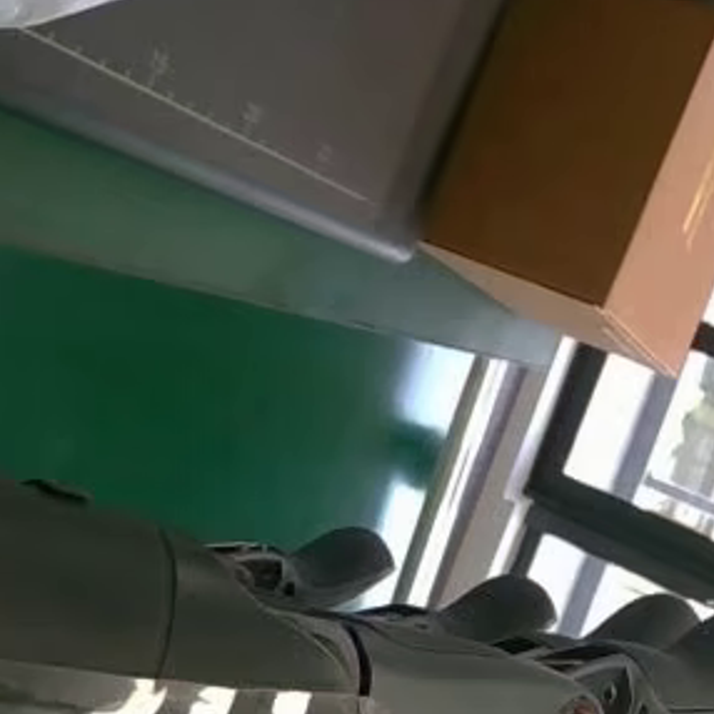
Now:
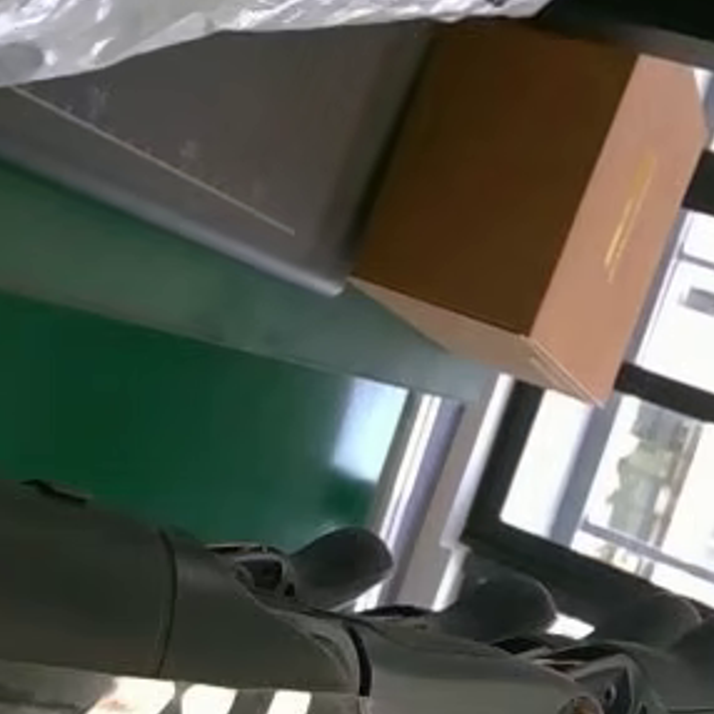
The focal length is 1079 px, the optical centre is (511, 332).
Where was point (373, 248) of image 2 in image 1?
[444, 213]
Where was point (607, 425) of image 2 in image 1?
[674, 382]
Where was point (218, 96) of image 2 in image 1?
[282, 57]
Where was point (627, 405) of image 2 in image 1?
[694, 361]
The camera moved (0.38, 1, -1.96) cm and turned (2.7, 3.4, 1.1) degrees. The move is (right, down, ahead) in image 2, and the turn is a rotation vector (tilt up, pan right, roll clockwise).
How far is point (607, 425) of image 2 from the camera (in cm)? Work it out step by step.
In image 1: (674, 382)
Lens distortion: small
Without the rotation = (674, 382) rotated by (-2.7, -3.4, -1.1) degrees = (611, 430)
Disparity in y = 430 − 425 = 5 px, too small to triangulate
Estimated depth ≈ 342.3 cm
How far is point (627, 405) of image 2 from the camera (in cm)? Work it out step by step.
In image 1: (694, 361)
Lens distortion: small
Without the rotation = (694, 361) rotated by (-2.7, -3.4, -1.1) degrees = (630, 409)
Disparity in y = 409 − 405 = 4 px, too small to triangulate
Estimated depth ≈ 342.1 cm
